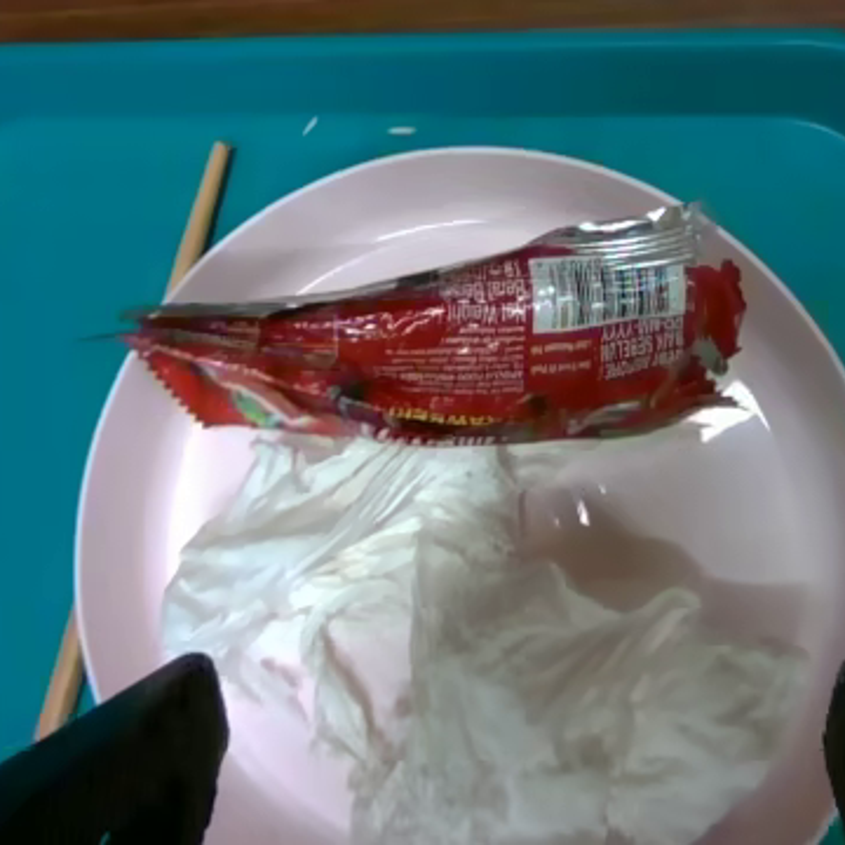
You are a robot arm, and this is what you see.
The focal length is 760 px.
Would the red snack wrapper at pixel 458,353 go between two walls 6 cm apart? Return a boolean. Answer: true
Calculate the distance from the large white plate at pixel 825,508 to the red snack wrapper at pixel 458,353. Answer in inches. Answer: approx. 3.3 in
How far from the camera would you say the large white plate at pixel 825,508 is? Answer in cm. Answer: approx. 16.2 cm
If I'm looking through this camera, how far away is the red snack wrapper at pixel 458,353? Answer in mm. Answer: approx. 156 mm
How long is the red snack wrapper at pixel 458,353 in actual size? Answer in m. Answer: approx. 0.132 m
